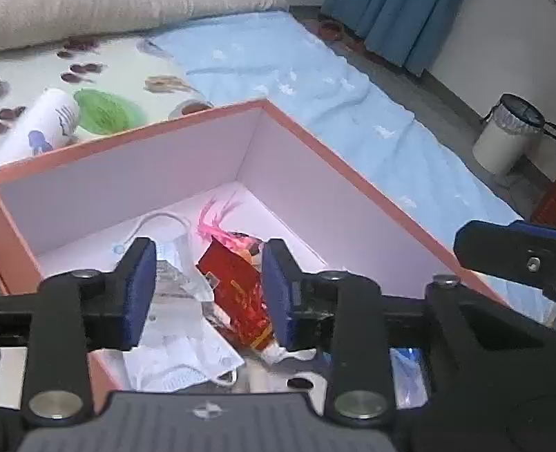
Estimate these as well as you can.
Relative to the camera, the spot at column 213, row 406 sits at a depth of 7 cm.
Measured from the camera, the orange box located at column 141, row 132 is 43 cm away.
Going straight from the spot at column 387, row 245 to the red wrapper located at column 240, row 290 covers 15 cm.
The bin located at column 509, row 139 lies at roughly 197 cm from the camera.
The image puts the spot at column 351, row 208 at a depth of 51 cm.
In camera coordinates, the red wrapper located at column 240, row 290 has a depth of 45 cm.
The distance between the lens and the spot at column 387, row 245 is 49 cm.
